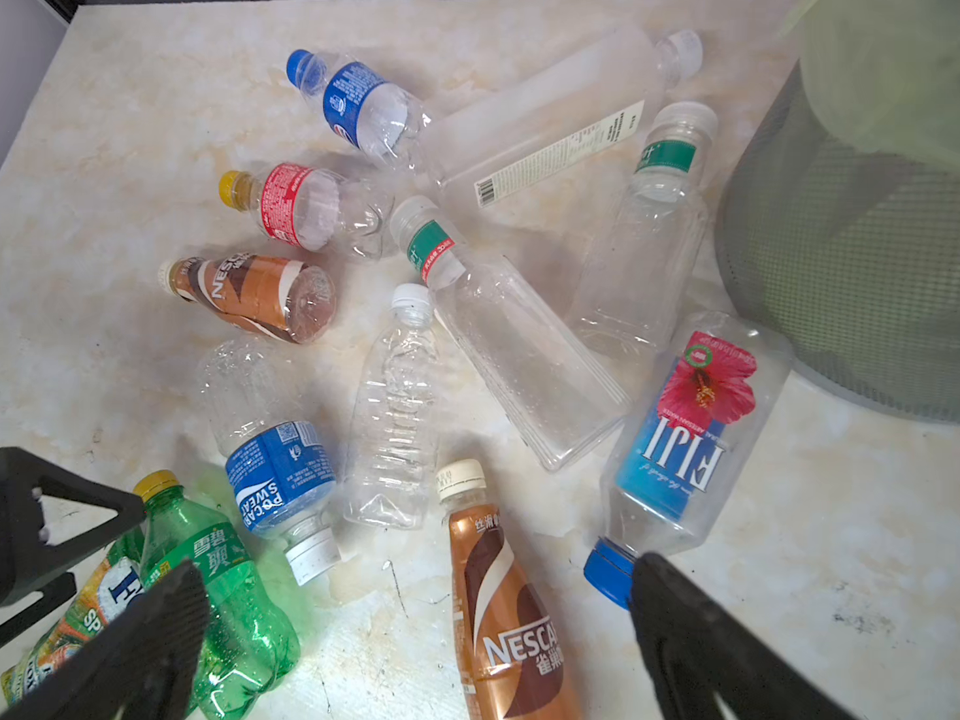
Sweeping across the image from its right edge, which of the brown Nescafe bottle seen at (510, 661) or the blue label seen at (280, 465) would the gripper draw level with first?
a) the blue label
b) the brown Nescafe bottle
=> b)
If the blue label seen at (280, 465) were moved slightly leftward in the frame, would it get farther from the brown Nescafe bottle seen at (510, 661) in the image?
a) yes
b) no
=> a)
